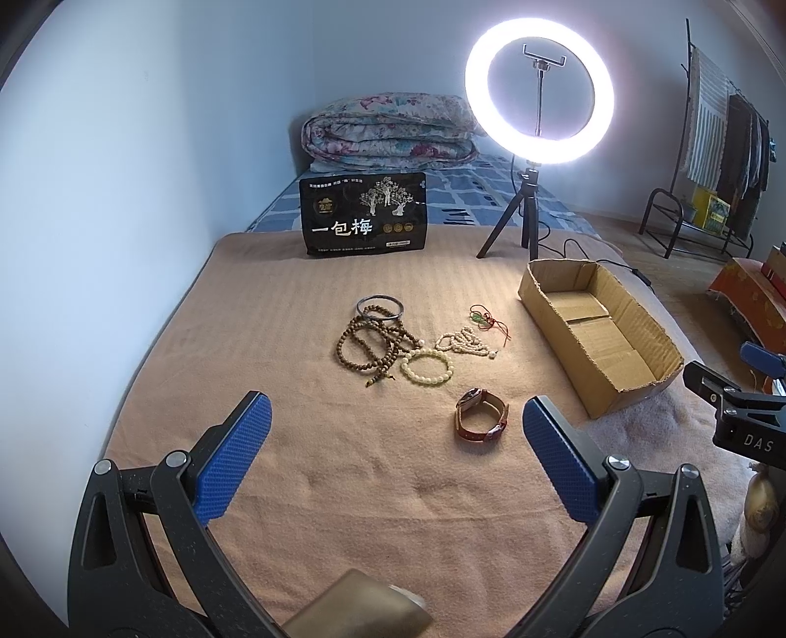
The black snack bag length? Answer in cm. 23.8 centimetres.
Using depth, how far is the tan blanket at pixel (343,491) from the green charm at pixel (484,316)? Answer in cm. 31.0 centimetres.
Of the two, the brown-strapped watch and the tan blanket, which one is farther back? The brown-strapped watch.
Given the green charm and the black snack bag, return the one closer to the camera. The green charm.
